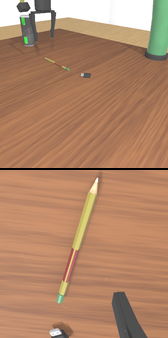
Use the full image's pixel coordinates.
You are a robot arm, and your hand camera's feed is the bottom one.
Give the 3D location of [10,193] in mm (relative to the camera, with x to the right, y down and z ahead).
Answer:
(-62, -51, 172)

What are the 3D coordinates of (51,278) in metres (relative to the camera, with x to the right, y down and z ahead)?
(-0.036, 0.027, 0.232)

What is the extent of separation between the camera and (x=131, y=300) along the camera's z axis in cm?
26.0

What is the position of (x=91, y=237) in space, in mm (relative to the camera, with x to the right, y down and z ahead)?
(7, -16, 204)

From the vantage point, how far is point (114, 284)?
24.2 cm

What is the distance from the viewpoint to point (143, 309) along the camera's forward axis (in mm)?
271

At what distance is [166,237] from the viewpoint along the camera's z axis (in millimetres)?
208

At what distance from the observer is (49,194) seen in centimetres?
17.5

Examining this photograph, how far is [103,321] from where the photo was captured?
0.928 feet

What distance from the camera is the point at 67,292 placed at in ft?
0.809

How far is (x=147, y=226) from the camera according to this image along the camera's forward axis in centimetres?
20.0

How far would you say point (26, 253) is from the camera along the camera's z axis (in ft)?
0.689
